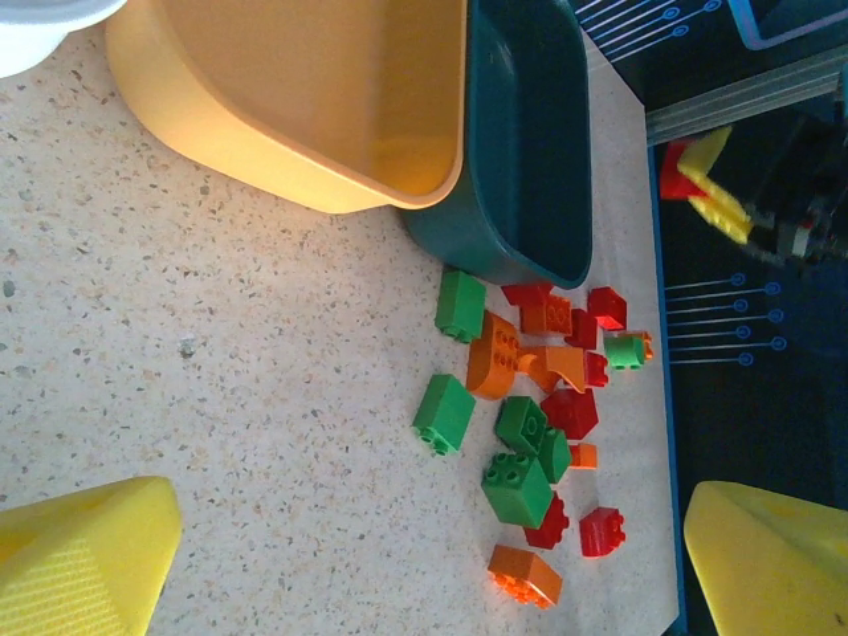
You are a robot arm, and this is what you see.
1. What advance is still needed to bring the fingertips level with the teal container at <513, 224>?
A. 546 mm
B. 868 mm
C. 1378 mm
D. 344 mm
D
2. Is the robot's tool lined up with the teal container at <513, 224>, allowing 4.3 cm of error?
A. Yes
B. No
B
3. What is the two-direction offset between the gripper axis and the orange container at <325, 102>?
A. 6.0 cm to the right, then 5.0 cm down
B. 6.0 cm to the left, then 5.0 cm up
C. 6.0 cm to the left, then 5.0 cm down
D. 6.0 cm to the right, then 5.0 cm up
B
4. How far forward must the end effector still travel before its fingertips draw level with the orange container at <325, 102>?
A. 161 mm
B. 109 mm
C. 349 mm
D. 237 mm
D
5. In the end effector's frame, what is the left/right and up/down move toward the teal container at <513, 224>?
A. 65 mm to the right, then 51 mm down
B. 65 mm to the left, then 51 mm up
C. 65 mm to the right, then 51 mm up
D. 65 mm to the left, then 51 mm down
A
